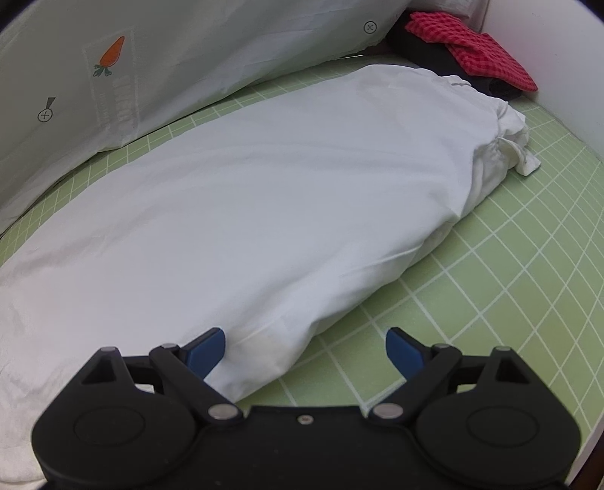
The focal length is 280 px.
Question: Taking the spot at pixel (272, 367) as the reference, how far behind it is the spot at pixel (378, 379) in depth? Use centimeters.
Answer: About 3.0 cm.

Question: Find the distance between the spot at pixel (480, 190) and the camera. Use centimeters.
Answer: Depth: 23.2 cm.

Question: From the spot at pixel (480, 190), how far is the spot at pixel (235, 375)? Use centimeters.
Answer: Best guess: 26.3 cm.

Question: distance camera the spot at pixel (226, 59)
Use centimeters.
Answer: 32.4 cm from the camera.

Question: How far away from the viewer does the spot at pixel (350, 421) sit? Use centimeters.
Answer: Looks like 5.3 cm.

